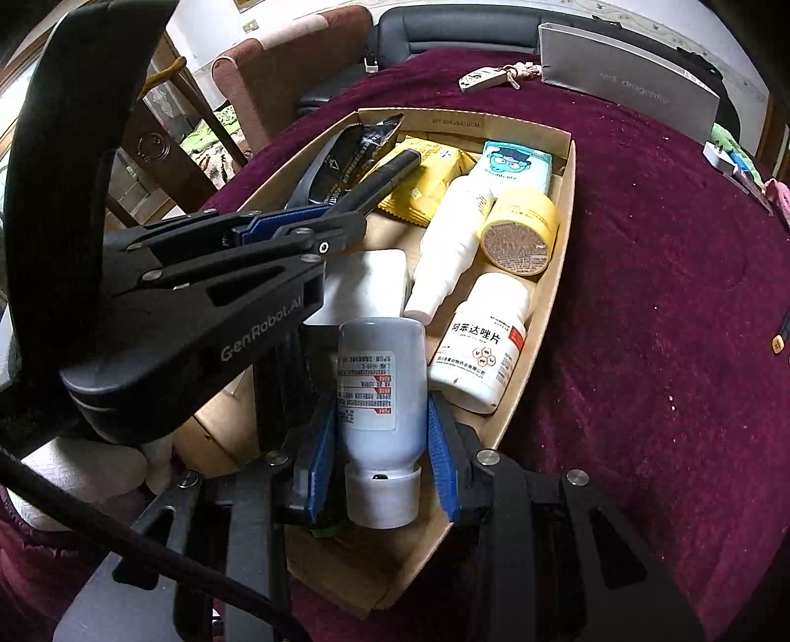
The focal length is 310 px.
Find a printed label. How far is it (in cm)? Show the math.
Location: (366, 375)
Opposite edges: (366, 351), (366, 429)
Span in pixels = 429 - 351 = 78 px
Actual span ≈ 2.7 cm
Distance = focal length · actual span / span in pixels = 310 · 2.7 / 78 = 10.7 cm
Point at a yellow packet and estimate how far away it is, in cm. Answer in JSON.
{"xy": [413, 201], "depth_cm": 17.8}
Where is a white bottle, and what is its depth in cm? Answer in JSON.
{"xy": [473, 364], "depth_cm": 10.8}
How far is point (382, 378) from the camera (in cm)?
10.2
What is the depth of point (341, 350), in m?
0.112
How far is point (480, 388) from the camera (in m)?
0.105
